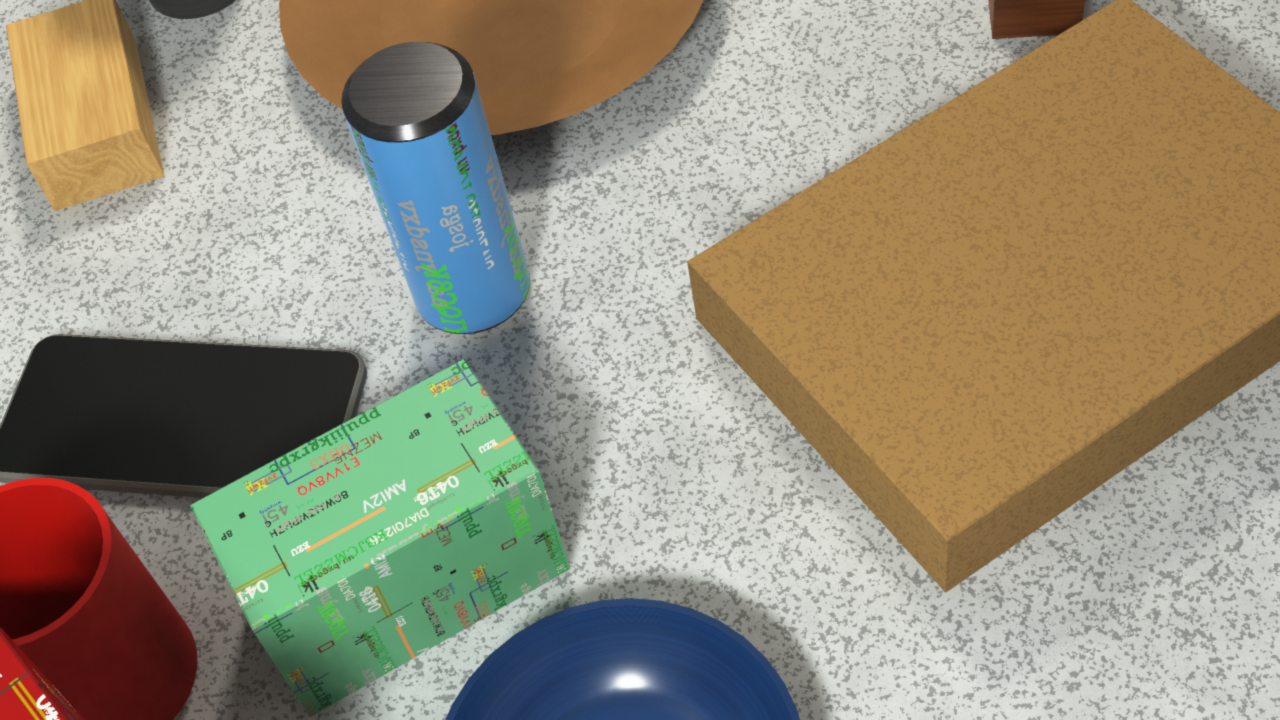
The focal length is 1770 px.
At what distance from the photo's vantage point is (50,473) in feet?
2.487

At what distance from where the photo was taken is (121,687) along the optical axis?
65.6cm

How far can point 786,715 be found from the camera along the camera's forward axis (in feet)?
2.071

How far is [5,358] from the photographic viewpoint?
80.9 cm

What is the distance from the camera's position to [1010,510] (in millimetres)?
665

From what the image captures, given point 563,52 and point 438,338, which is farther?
point 563,52

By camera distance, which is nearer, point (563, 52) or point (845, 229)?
point (845, 229)

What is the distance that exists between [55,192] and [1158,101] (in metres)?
0.511

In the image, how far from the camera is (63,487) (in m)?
0.646

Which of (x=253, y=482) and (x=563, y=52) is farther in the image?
(x=563, y=52)

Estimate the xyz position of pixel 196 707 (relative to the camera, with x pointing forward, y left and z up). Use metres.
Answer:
(0.694, 0.174, -0.136)

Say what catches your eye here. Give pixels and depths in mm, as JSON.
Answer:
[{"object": "phone", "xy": [169, 411], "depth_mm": 769}, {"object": "block", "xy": [82, 103], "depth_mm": 848}]

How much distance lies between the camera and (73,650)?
625 millimetres

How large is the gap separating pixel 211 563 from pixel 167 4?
33.4 cm

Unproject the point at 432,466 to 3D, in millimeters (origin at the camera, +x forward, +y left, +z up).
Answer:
(654, 77, -39)

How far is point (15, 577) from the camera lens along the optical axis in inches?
26.84

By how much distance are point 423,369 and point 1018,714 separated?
0.294m

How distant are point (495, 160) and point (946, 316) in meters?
0.193
